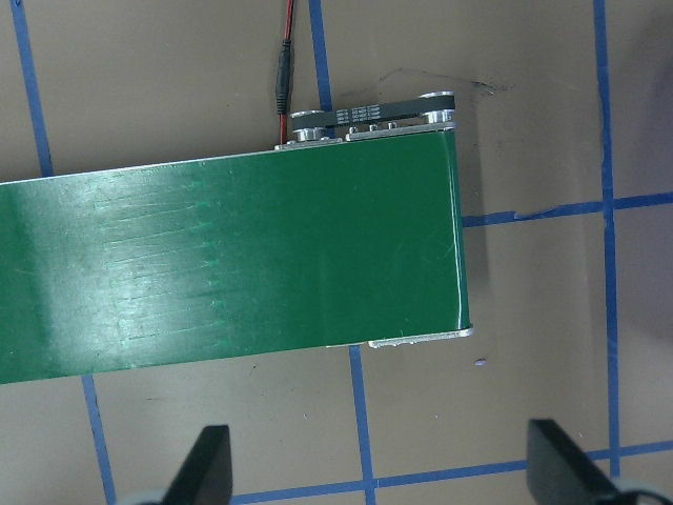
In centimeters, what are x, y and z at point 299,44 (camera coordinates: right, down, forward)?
(-3.6, -17.1, 40.6)

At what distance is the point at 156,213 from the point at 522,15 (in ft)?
1.11

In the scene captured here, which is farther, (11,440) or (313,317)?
(11,440)

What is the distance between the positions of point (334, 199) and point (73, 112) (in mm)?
240

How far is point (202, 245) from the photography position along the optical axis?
0.36m

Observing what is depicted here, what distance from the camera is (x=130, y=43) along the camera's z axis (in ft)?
1.32

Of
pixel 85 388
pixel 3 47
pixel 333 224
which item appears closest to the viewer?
pixel 333 224

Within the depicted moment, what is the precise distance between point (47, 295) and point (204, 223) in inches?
5.14

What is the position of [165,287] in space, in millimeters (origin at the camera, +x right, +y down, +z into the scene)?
(-133, 29, 365)

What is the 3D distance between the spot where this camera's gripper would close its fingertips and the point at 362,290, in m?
0.21

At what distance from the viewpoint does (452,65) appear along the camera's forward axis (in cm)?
41.1

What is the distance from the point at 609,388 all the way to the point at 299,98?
0.39 metres

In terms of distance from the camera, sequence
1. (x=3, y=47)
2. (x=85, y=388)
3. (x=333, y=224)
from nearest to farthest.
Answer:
(x=333, y=224) → (x=3, y=47) → (x=85, y=388)

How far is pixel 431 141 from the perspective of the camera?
35.5 centimetres

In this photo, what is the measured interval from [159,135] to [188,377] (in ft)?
0.71

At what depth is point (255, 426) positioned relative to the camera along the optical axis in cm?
45.4

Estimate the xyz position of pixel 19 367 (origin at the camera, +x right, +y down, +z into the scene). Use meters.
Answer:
(-0.247, 0.090, 0.369)

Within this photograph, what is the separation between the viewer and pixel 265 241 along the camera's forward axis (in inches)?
14.29

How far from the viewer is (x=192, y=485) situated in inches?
4.37

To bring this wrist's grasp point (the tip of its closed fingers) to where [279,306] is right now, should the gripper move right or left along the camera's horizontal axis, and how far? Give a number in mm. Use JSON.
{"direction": "left", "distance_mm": 59}

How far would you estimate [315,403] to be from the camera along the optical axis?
45.2 cm

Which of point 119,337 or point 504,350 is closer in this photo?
point 119,337

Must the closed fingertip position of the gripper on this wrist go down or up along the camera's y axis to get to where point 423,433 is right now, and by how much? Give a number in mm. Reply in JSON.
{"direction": "down", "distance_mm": 114}

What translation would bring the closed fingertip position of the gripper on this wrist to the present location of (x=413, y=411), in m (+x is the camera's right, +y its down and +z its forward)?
(0.056, 0.092, 0.296)

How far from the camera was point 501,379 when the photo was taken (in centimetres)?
45.3

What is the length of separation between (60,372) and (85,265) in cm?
8.6

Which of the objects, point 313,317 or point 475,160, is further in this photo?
point 475,160
